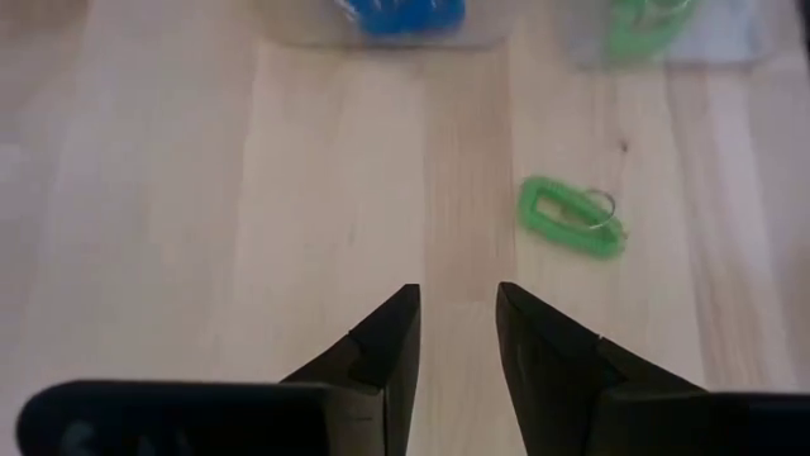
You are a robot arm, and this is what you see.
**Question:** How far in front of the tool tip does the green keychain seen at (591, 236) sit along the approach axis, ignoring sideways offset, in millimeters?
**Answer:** 103 millimeters.

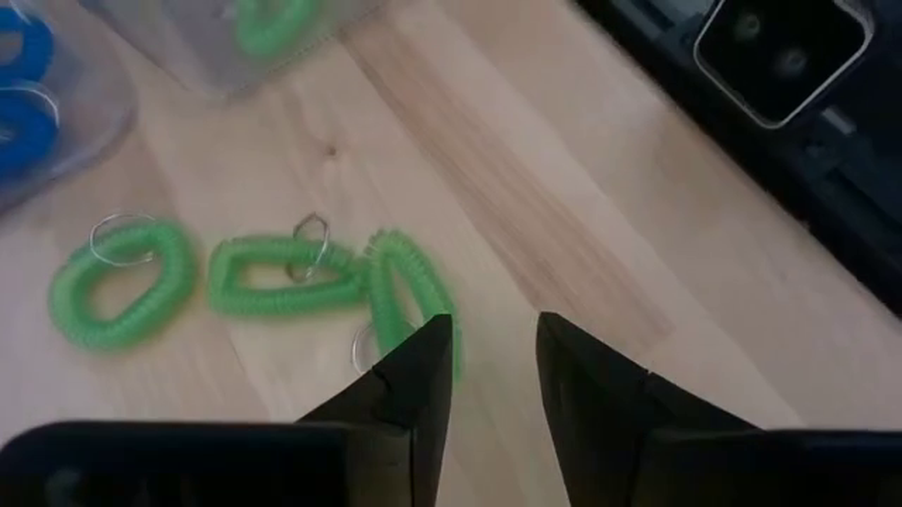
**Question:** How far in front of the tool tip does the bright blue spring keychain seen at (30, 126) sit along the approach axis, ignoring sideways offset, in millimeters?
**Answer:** 96 millimeters.

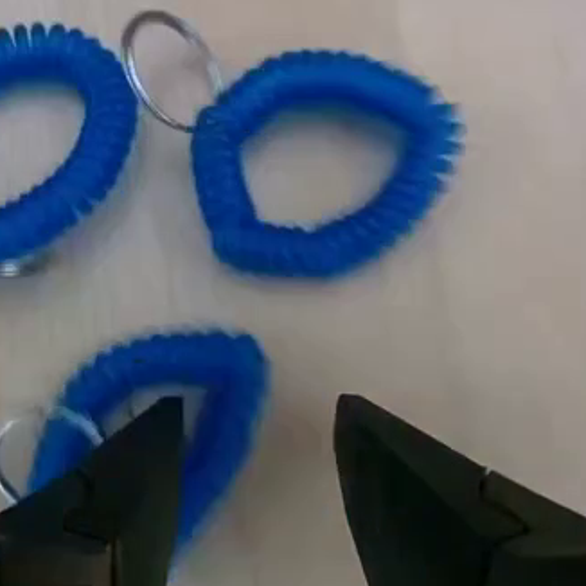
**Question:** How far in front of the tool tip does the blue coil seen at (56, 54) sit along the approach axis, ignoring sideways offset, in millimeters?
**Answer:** 26 millimeters.

